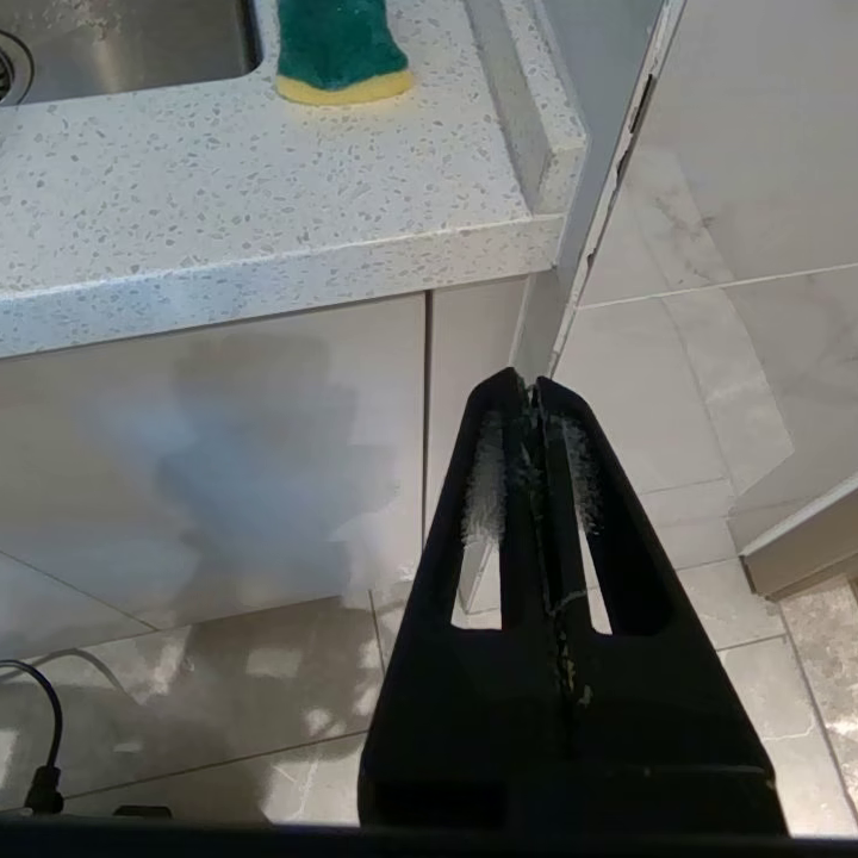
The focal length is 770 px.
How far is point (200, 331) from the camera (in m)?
0.353
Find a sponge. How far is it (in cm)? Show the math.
Pixel: (342, 63)
Endpoints: (280, 52), (403, 52)
Size in the image = 403 - 280 = 123 px
Physical size ≈ 5.0 cm
Depth = focal length · physical size / size in the image = 770 · 5.0 / 123 = 31.3 cm
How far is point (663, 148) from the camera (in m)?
0.253
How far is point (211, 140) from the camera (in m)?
0.316
